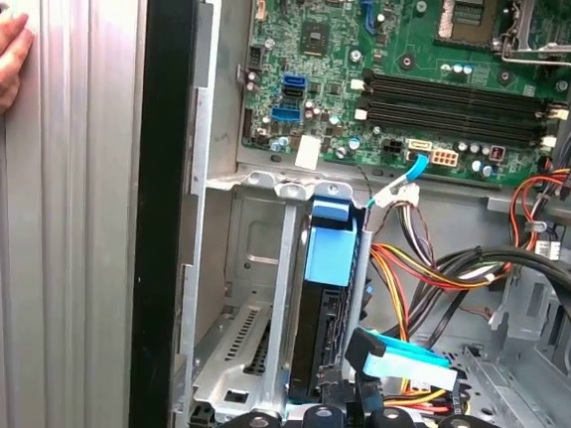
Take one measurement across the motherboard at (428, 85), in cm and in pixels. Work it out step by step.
Actual span ≈ 24.6 cm
Opposite edges: (244, 69), (565, 98)
Span in pixels = √((565 − 244)² + (98 − 69)²) = 322 px
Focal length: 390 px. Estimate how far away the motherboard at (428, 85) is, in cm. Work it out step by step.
Depth = focal length × actual span ÷ span in pixels = 390 × 24.6 ÷ 322 = 29.8 cm
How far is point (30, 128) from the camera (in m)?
0.333
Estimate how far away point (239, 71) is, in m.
0.285
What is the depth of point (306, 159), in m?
0.260
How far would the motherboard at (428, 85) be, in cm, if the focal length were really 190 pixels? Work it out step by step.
Depth = focal length × actual span ÷ span in pixels = 190 × 24.6 ÷ 322 = 14.5 cm
